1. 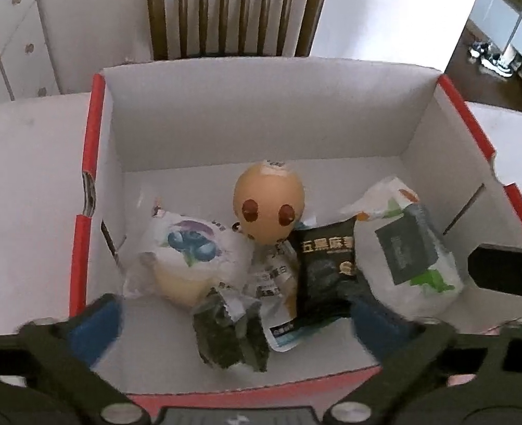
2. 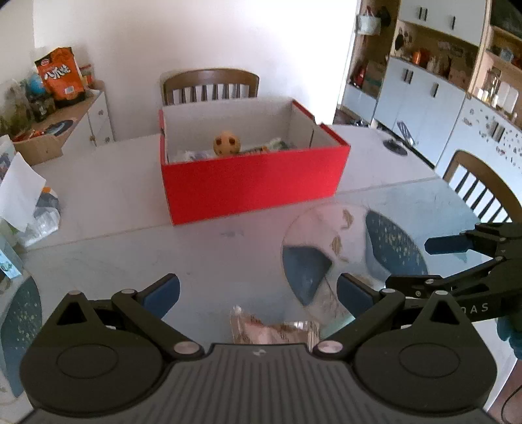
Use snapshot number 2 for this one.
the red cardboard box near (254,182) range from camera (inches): 13
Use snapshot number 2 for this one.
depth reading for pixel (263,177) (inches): 13
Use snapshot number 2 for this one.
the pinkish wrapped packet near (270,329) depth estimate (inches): 9
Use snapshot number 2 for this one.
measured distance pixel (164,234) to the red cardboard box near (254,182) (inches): 6
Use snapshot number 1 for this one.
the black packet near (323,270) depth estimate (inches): 10
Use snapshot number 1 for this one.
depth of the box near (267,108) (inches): 12
